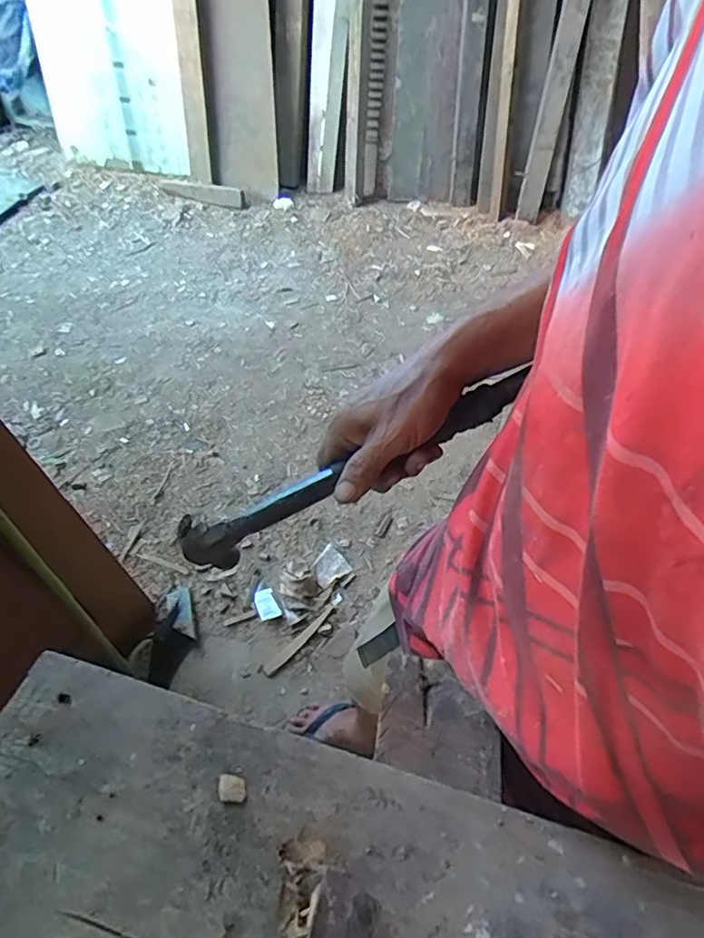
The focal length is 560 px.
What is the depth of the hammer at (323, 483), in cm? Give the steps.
Edge pixels: (177, 545), (517, 394)
Real span parallel to the image plane ≈ 30.8 cm
Apparent span = √((517 - 177)² + (545 - 394)²) = 372 px
Distance = focal length · real span / apparent span = 560 · 30.8 / 372 = 46.4 cm
